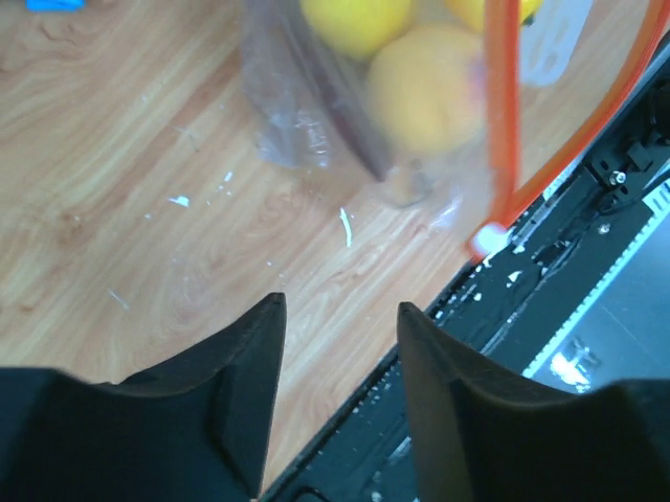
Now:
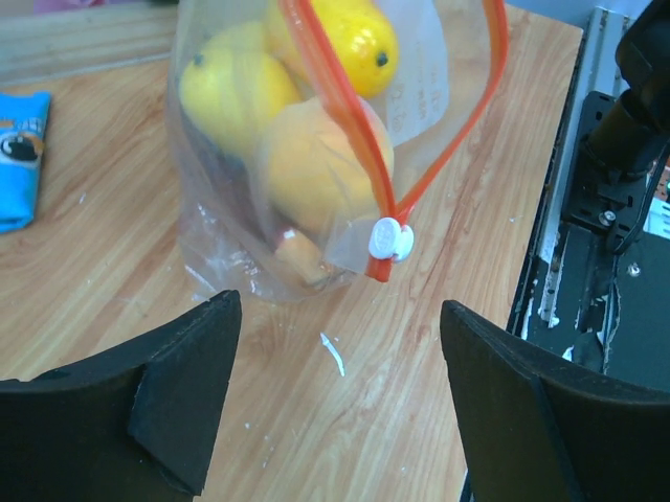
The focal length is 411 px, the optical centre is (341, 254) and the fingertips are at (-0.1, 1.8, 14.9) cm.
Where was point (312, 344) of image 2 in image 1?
[332, 215]
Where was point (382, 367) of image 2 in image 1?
[379, 248]
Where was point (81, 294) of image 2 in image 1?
[138, 111]
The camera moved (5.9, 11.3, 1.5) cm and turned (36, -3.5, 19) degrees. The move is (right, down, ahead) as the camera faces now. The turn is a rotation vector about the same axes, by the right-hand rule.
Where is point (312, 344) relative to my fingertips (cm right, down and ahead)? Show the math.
Same point in image 1: (332, 215)
Lens distortion: small
Corrected for the turn = (332, 215) rotated by (-36, 3.5, -19) degrees = (392, 493)
Parallax in y = 493 − 344 = 149 px
Pixels from centre = 493 − 254 = 239 px
Depth = (focal length × move down − pixels from centre × move ahead) / parallax = (411 × 11.3 − 239 × 1.5) / 149 = (4644.3 − 358.5) / 149 = 4285.8 / 149 = 28.8 cm
Right of the camera = (x − centre x) × depth / focal length = (312 − 341) × 28.8 / 411 = -2.0 cm
Down from the camera = (y − centre y) × depth / focal length = (344 − 254) × 28.8 / 411 = 6.3 cm
From the fingertips = (right, down, depth) − fingertips = (-2.0, 6.3, 28.8) − (-0.1, 1.8, 14.9) = (-1.9, 4.5, 13.9) cm
Would closing now pinch that exact spot? no
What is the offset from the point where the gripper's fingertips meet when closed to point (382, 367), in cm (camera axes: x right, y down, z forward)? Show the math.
Same point in image 1: (379, 248)
Lens distortion: small
Corrected for the turn = (379, 248) rotated by (-36, 3.5, -19) degrees = (461, 517)
Parallax in y = 517 − 367 = 150 px
Pixels from centre = 517 − 254 = 263 px
Depth = (focal length × move down − pixels from centre × move ahead) / parallax = (411 × 11.3 − 263 × 1.5) / 150 = (4644.3 − 394.5) / 150 = 4249.8 / 150 = 28.3 cm
Right of the camera = (x − centre x) × depth / focal length = (382 − 341) × 28.3 / 411 = 2.8 cm
Down from the camera = (y − centre y) × depth / focal length = (367 − 254) × 28.3 / 411 = 7.8 cm
From the fingertips = (right, down, depth) − fingertips = (2.8, 7.8, 28.3) − (-0.1, 1.8, 14.9) = (2.9, 6.0, 13.4) cm
Would closing now pinch that exact spot? no
